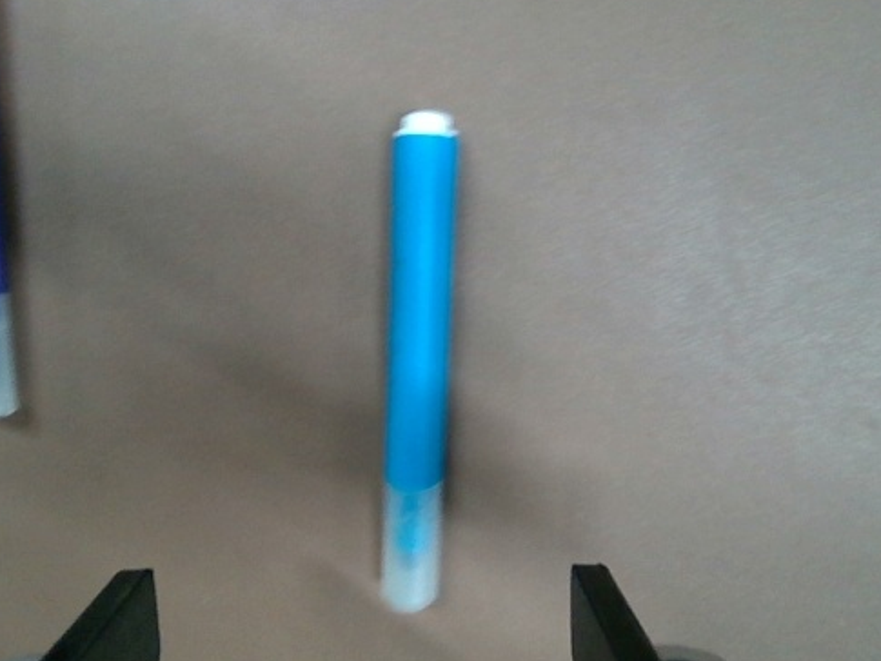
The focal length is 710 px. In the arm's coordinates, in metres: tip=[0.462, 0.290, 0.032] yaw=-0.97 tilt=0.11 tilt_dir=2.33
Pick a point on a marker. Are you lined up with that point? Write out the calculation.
Marker: pixel (420, 355)
Spot straight below the gripper: (381, 530)
Offset right in the picture ≈ 0.011 m
Offset up in the picture ≈ 0.050 m
Picture right, in the arm's axes = (cos(yaw), sin(yaw)) = (cos(-0.97), sin(-0.97)) = (0.565, -0.825)
Picture up, in the arm's axes = (-sin(yaw), cos(yaw)) = (0.825, 0.565)
Move = offset right × picture right + offset up × picture up = 0.011 × (0.565, -0.825) + 0.050 × (0.825, 0.565) = (0.047, 0.019) m
Goal = tip + move = (0.462, 0.290) + (0.047, 0.019) = (0.509, 0.309) m
Length of the move = √(0.047² + 0.019²) = 0.051 m
Lined up (within 0.02 m)? 0.051 ≥ 0.02, so no
